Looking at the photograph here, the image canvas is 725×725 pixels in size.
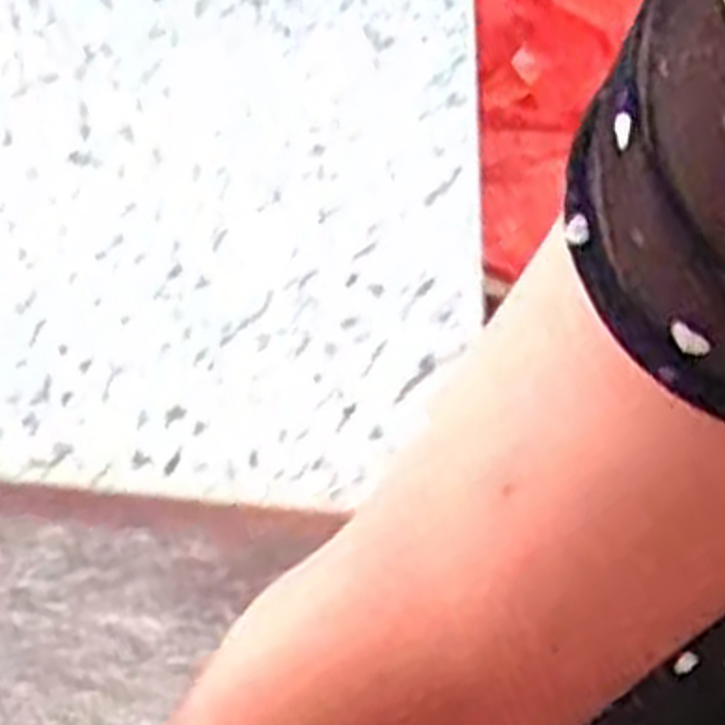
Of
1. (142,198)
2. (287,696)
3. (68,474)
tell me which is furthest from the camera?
(142,198)

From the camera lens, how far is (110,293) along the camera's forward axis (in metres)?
0.458

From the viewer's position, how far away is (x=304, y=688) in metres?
0.350

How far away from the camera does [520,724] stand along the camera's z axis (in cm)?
34.5

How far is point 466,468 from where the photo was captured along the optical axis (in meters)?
0.312

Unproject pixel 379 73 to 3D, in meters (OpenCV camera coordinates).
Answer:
(0.006, -0.108, 0.560)

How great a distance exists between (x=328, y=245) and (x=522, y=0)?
2.173 feet

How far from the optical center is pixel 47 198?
1.615 ft

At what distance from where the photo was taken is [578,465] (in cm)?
29.9

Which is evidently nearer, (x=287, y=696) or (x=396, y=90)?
(x=287, y=696)

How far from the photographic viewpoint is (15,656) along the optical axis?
3.569ft

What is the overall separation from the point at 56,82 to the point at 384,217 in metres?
0.135

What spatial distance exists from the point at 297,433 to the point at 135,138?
0.498 feet

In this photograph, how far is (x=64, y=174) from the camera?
1.650ft

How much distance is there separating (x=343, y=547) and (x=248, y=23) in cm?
29.0

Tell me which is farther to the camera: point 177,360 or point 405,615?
point 177,360

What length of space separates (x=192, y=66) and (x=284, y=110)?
47mm

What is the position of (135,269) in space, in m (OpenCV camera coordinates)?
(-0.072, -0.029, 0.469)

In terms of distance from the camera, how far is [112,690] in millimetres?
1072

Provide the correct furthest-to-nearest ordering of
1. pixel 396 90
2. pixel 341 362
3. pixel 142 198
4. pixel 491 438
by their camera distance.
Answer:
pixel 396 90 > pixel 142 198 > pixel 341 362 > pixel 491 438

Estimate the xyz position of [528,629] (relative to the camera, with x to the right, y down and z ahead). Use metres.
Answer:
(0.035, 0.057, 0.319)

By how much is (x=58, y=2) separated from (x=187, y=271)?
0.177 meters
